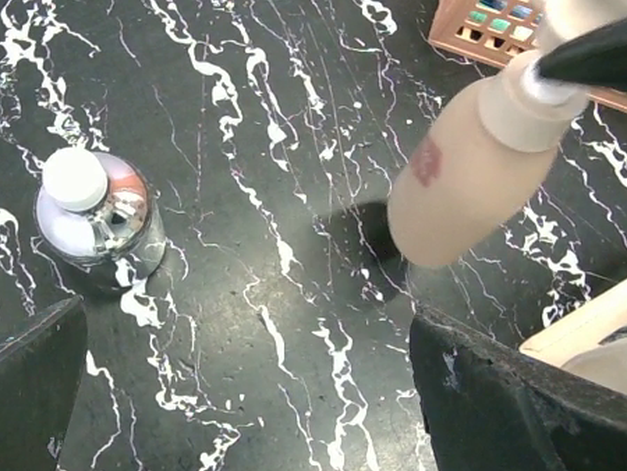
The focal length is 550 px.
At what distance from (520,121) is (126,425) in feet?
1.107

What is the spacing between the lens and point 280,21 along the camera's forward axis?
1.674 ft

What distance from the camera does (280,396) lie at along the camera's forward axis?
427 mm

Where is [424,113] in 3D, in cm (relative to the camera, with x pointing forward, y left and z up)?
(51.2, -9.9, 11.1)

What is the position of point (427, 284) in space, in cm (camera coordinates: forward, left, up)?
(47.2, -9.4, -4.2)

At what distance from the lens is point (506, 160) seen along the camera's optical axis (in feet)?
0.968

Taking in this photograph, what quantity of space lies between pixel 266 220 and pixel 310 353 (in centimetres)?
11.5

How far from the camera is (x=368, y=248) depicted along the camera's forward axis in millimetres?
471

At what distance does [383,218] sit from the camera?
480 millimetres

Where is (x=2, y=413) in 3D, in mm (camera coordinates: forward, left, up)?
(94, 57, -33)

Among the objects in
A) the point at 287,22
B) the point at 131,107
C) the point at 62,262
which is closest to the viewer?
the point at 62,262

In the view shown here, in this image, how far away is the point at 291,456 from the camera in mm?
418

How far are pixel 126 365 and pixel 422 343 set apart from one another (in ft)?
1.085

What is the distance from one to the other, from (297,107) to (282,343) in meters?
0.208

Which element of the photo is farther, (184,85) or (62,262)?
(184,85)

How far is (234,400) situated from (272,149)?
8.38 inches

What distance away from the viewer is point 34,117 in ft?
1.463

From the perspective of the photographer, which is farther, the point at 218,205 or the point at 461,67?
the point at 461,67

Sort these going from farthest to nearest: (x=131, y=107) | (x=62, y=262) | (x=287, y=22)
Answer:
(x=287, y=22), (x=131, y=107), (x=62, y=262)

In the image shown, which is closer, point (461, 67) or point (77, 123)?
point (77, 123)

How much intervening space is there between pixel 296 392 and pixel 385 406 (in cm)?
7.2

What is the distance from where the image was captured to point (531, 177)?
30.7cm

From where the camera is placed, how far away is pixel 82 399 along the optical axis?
1.309ft
